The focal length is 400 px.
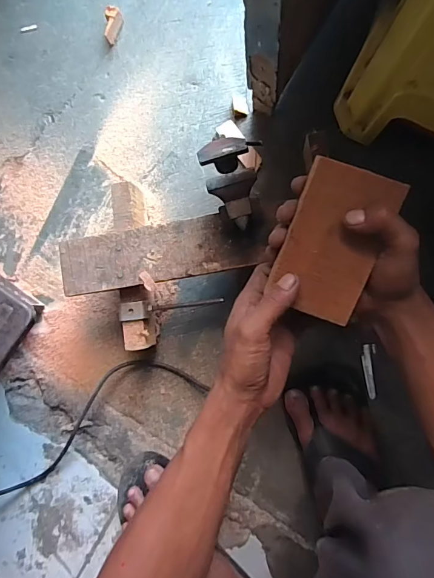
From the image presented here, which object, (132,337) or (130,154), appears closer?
(132,337)

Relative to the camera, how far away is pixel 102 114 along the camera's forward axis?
0.675 metres

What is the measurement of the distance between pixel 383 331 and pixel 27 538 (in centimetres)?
61.1

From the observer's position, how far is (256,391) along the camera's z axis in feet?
1.215

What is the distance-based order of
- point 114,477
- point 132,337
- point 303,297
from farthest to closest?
point 114,477 > point 132,337 > point 303,297

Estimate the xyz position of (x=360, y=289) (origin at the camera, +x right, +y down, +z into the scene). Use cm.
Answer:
(12.8, -0.2, 36.0)

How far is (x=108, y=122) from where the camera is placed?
673 millimetres

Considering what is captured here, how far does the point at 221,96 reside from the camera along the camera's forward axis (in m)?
0.657

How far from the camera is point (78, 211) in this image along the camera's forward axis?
67.7 centimetres

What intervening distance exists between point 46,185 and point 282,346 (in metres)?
0.507

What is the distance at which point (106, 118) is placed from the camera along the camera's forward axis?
674 mm

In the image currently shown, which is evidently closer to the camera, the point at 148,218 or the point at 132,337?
the point at 132,337

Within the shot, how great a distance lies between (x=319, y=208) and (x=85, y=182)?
47.3cm

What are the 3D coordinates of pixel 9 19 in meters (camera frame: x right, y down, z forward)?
(-0.379, -0.496, 0.689)

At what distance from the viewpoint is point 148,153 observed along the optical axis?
26.22 inches

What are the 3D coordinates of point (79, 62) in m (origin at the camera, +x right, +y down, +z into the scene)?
(-0.246, -0.407, 0.680)

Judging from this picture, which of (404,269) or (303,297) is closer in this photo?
(404,269)

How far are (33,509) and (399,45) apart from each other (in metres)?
0.807

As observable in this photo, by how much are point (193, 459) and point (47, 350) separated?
0.407 m

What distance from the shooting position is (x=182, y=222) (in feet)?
1.801

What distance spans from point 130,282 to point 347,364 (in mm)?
338

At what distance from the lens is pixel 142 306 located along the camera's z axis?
0.583 metres

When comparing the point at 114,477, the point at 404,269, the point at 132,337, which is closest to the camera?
the point at 404,269
